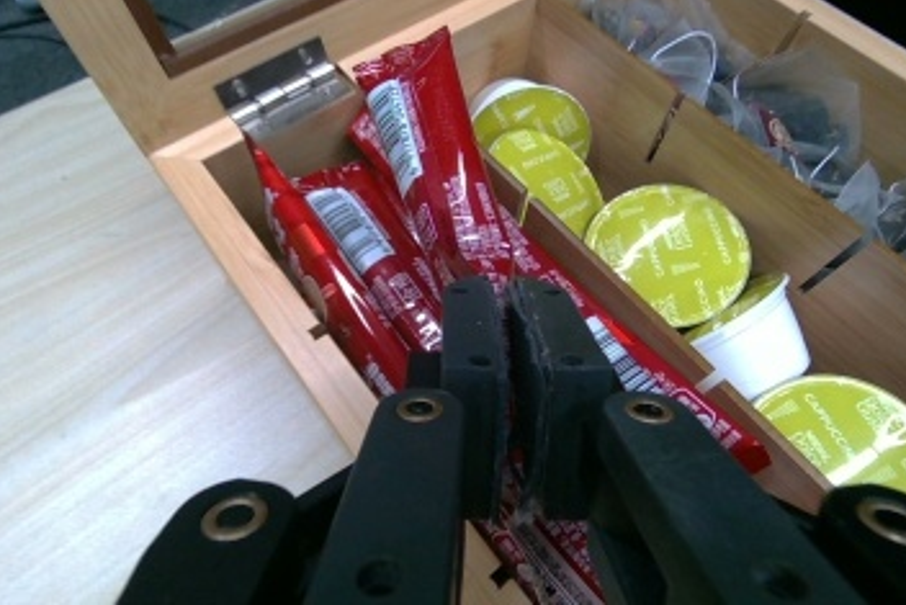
Question: How far away does the metal hinge at (284, 88) sit from the point where this was shot?
Answer: Estimated at 18 centimetres.

